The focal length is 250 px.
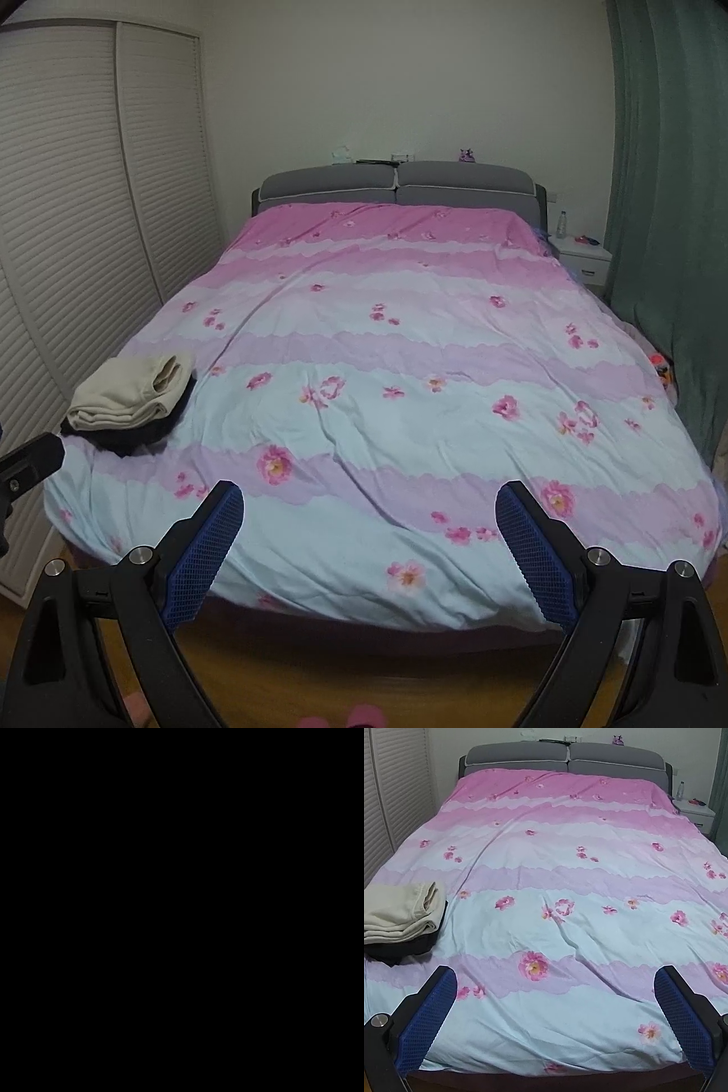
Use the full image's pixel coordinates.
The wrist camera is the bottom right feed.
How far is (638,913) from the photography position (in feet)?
2.470

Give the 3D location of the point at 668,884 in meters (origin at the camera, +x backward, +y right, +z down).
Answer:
(-0.840, 0.443, -0.088)

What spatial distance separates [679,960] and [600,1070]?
364 millimetres

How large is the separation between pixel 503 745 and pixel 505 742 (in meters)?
0.158

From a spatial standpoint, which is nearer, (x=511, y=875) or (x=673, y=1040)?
(x=673, y=1040)

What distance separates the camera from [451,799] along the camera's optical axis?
144.9 cm

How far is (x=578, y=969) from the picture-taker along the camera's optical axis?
2.037 ft

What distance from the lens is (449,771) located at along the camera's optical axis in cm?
207.9

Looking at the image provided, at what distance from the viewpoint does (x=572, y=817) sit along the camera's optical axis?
1212 millimetres

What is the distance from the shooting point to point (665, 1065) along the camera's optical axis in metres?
0.449

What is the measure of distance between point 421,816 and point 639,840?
1.957m

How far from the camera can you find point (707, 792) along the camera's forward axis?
2.034 meters

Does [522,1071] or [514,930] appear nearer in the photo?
[522,1071]

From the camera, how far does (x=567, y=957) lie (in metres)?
0.644

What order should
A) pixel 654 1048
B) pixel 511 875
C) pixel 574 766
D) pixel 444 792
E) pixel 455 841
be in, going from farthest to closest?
pixel 444 792 > pixel 574 766 > pixel 455 841 > pixel 511 875 > pixel 654 1048

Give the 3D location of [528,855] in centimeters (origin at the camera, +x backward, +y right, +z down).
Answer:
(-95.0, -6.9, -20.5)

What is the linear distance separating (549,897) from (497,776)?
122.5cm
